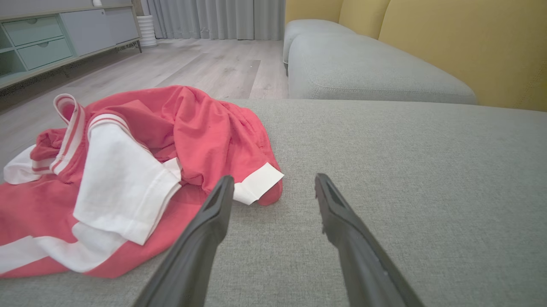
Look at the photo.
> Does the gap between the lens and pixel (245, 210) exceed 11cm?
yes
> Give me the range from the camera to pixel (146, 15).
295.6cm
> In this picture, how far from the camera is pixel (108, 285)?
15.4cm
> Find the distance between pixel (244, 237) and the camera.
18.2cm
